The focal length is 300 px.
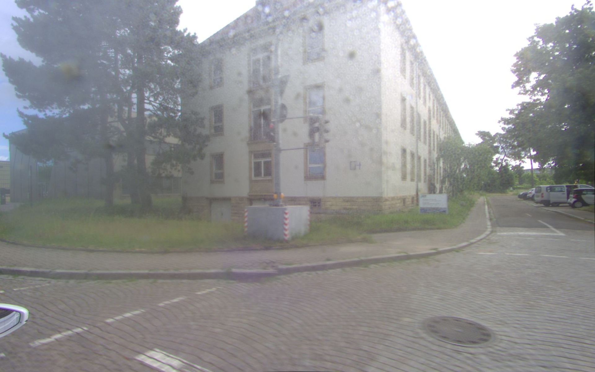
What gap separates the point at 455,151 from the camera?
31579mm

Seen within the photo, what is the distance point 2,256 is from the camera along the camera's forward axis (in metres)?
7.29

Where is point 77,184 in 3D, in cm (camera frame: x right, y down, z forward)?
(-2539, -83, 3502)

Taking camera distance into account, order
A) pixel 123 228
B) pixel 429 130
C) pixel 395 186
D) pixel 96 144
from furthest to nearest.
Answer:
pixel 429 130, pixel 395 186, pixel 96 144, pixel 123 228

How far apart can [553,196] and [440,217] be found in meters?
21.3

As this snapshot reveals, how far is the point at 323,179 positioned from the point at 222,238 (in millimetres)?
10933

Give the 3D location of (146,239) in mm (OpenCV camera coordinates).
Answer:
(-4299, 1297, 8642)

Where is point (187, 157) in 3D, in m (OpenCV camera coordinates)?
(-6.50, -1.97, 17.99)

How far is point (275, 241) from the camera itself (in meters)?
8.32

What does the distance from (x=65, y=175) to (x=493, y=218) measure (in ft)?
143

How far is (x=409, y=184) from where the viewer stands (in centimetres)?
2239

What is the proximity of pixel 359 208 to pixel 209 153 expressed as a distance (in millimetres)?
12710

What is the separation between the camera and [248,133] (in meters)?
21.6

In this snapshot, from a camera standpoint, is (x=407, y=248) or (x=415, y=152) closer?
(x=407, y=248)

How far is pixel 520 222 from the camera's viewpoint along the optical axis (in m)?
14.2

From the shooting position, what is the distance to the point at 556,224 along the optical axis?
13.1 meters

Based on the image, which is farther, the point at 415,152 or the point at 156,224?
the point at 415,152

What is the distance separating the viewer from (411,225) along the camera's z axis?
41.8ft

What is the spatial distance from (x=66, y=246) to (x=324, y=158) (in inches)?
525

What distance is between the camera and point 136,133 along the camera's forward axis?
1713cm

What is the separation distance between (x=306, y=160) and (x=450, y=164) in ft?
74.2

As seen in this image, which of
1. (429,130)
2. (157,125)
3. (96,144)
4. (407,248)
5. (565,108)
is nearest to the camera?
(407,248)
